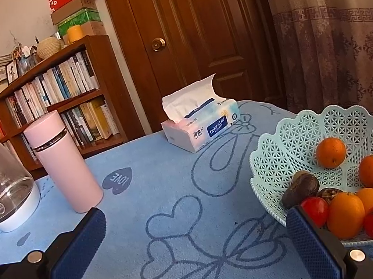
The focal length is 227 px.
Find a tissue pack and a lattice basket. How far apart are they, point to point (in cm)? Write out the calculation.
Tissue pack: at (202, 126), depth ~ 39.0 cm
Lattice basket: at (301, 140), depth ~ 28.4 cm
Offset across the image ~ 13.5 cm
Depth offset = 39.0 - 28.4 = 10.6 cm
Total distance = sqrt(offset across the image**2 + depth offset**2) = sqrt(13.5**2 + 10.6**2) = 17.2 cm
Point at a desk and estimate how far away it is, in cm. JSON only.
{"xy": [161, 269], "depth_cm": 20.6}
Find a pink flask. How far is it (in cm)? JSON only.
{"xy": [62, 163], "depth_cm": 29.2}
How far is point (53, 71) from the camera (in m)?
0.986
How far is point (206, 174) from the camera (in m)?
0.326
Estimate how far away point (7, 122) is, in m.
1.082
